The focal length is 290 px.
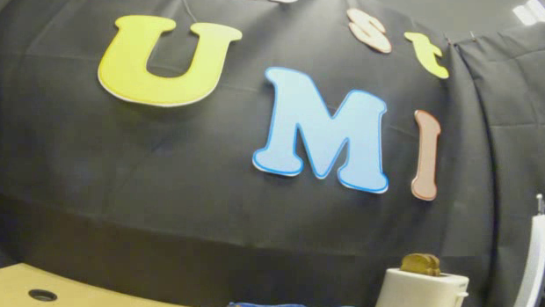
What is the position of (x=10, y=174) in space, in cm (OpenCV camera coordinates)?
(-62.9, 3.6, 46.0)

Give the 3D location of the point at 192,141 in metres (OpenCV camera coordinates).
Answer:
(-0.186, -0.035, 0.644)

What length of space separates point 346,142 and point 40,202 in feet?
2.656

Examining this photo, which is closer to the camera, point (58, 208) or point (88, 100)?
point (58, 208)

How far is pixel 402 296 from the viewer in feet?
1.900

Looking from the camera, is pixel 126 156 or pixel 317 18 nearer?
pixel 126 156

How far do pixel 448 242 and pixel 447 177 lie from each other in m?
0.255

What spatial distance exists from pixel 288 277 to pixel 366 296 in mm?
261

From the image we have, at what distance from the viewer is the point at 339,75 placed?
85.7cm

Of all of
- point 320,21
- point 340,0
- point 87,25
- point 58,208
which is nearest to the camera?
point 58,208

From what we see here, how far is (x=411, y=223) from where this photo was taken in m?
0.760

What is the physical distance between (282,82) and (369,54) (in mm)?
423

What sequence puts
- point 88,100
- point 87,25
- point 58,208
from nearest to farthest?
1. point 58,208
2. point 88,100
3. point 87,25

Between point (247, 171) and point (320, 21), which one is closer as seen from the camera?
point (247, 171)

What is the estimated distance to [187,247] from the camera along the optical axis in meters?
0.565

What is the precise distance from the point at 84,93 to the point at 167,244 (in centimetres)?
48.1

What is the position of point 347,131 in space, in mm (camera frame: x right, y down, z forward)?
(215, -73, 778)

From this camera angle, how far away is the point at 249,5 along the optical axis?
869 millimetres

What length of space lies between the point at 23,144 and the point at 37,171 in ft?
0.319

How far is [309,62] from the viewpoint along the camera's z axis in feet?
2.749

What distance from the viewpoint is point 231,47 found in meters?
0.773

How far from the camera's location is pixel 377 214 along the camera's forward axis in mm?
733

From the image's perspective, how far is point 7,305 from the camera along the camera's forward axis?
0.769 feet
